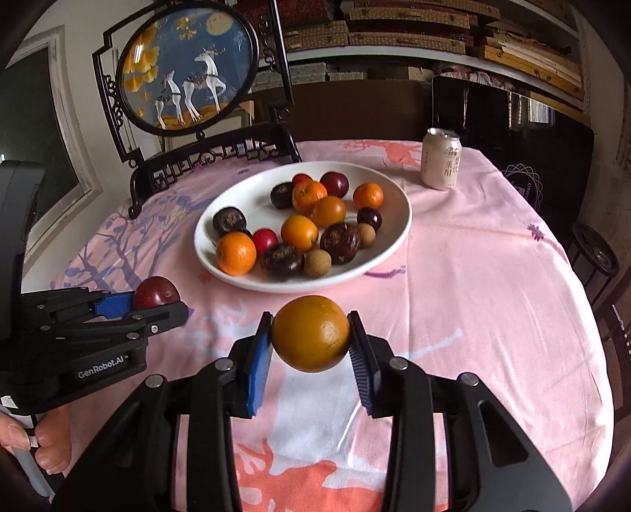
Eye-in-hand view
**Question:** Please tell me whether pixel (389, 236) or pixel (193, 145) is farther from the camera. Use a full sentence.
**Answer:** Comparing pixel (193, 145) and pixel (389, 236), the more distant object is pixel (193, 145).

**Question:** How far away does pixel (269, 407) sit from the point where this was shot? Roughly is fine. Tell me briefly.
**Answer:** In camera coordinates, pixel (269, 407) has a depth of 148 mm.

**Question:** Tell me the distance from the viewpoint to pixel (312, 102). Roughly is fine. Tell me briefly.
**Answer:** From the lens, pixel (312, 102) is about 967 mm away.

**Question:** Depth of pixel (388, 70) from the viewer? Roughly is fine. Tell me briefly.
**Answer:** The distance from the camera to pixel (388, 70) is 881 mm.

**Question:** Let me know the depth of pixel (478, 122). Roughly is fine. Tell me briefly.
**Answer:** Judging by eye, pixel (478, 122) is 1826 mm from the camera.

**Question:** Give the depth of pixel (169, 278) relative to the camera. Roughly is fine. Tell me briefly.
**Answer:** The camera sees pixel (169, 278) at a depth of 257 mm.

